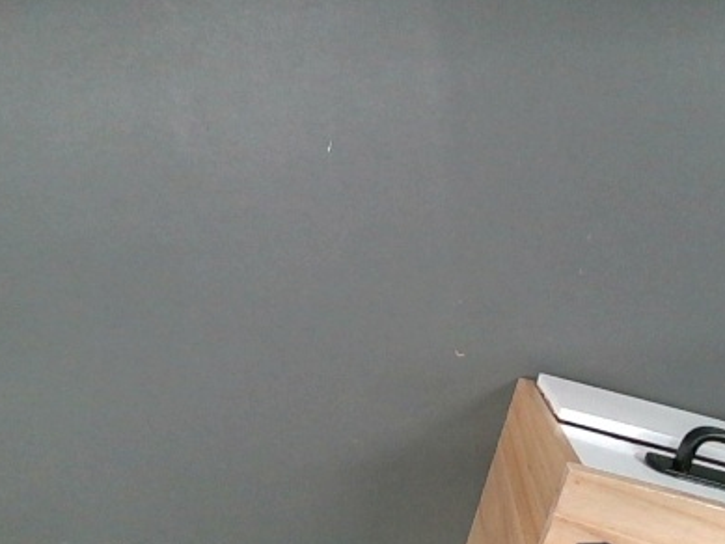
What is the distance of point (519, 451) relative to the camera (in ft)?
1.76

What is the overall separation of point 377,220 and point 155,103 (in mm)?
202

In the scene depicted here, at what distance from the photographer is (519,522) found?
0.48 meters

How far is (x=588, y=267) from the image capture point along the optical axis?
0.60 metres

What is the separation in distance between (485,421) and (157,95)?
0.39 metres

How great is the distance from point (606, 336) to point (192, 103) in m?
0.39

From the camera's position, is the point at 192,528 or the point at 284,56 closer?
the point at 284,56

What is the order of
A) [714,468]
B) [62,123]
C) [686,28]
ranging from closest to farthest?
[714,468], [686,28], [62,123]

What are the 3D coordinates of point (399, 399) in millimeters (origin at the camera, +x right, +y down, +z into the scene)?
(33, 111, 621)

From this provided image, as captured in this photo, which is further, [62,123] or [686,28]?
[62,123]

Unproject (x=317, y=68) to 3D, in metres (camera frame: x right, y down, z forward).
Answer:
(-0.035, -0.162, 0.594)

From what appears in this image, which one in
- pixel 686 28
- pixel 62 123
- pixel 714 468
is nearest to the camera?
pixel 714 468

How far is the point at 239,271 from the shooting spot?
2.024 feet

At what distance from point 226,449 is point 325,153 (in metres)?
0.27

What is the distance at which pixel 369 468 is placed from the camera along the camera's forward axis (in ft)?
2.06

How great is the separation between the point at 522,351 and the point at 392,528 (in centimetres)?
19.8

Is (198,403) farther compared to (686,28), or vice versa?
(198,403)

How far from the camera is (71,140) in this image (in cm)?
61.5

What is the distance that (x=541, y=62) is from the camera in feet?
1.91

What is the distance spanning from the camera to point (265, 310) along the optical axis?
620mm

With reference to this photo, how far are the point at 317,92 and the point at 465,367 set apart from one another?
0.849ft

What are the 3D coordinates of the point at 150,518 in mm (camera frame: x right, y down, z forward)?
(-191, 223, 649)

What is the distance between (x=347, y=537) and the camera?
2.094 feet
